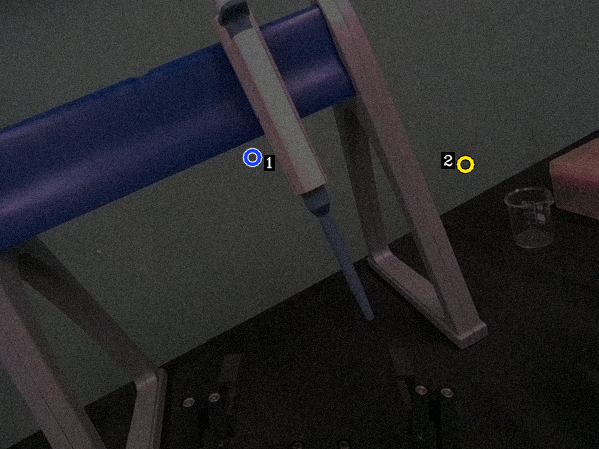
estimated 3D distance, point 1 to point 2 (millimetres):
441
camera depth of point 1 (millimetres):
642
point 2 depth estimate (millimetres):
767
